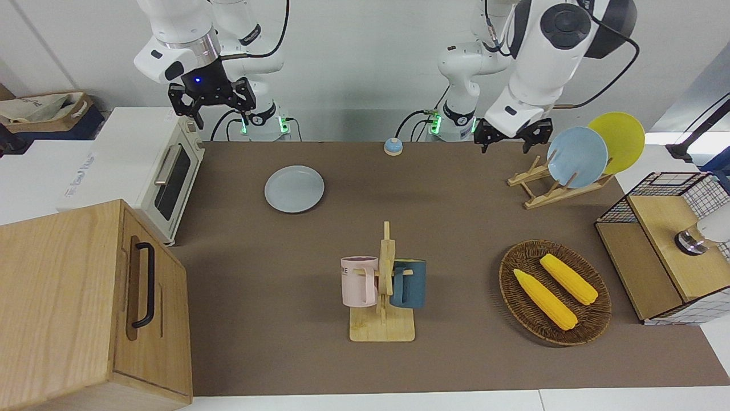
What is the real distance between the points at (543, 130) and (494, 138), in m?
0.095
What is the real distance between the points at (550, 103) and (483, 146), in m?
0.203
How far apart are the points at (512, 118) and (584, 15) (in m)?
0.174
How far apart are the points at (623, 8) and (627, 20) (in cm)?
1.9
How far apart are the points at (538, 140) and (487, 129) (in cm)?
12.7
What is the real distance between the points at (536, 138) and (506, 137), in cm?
8.1
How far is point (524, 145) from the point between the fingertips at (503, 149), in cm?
4.4
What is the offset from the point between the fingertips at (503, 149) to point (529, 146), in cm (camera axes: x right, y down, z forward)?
4.1, 0.0, -3.8
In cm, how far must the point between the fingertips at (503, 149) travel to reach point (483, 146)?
5.8
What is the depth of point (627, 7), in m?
0.525
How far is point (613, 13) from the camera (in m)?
0.531
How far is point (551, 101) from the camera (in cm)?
59.4
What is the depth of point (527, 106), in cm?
60.2
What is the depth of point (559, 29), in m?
0.488
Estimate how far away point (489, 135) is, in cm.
77.0
